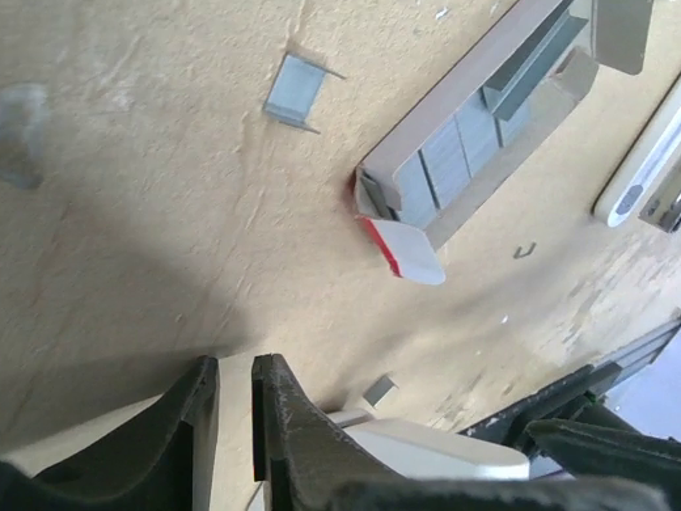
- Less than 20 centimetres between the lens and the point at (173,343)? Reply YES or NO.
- YES
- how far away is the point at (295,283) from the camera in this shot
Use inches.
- 6.0 inches.
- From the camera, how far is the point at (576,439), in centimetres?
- Somewhere near 18.7 centimetres.
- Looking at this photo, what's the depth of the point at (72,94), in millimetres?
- 84 millimetres from the camera.
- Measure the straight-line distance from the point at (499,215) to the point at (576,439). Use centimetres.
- 8.1 centimetres or so.
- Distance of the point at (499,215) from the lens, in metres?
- Around 0.216 metres.
